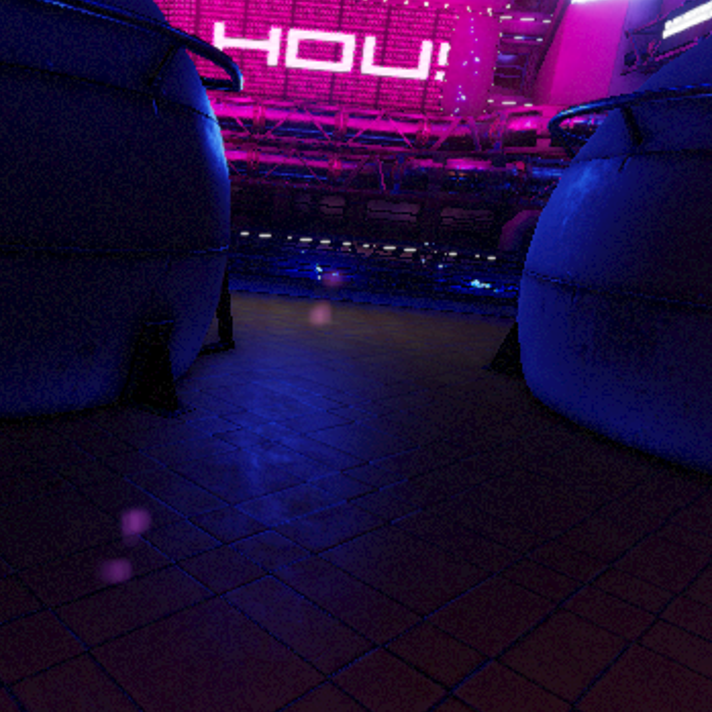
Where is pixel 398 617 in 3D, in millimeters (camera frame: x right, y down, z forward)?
(235, 1581, 3929)

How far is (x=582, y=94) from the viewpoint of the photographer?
4071 centimetres

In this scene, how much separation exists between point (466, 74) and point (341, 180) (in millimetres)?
9661

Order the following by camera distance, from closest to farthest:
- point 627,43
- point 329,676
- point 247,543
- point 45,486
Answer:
point 329,676 → point 247,543 → point 45,486 → point 627,43

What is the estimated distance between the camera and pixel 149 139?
6.43 m

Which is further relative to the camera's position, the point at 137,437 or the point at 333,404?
the point at 333,404

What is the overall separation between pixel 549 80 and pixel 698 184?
1508 inches

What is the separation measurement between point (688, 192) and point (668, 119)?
44.4 inches

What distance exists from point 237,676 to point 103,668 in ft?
2.23

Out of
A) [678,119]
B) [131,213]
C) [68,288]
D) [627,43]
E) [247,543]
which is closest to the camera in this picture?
[247,543]

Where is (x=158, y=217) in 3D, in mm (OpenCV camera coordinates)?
(-2052, -1410, 6545)

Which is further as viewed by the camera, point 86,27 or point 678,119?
point 678,119

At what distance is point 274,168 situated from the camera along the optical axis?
40684mm

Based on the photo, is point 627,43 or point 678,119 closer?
point 678,119

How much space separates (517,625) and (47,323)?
4.63m

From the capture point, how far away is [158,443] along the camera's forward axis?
236 inches

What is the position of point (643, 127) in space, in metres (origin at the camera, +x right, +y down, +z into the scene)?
(3.18, -2.57, 8.42)

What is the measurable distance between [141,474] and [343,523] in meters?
1.75

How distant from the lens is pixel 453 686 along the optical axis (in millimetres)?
3411

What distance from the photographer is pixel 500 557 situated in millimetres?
4916

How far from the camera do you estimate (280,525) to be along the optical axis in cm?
481

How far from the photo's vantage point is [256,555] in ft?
14.1

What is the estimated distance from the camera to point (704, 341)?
23.7 feet
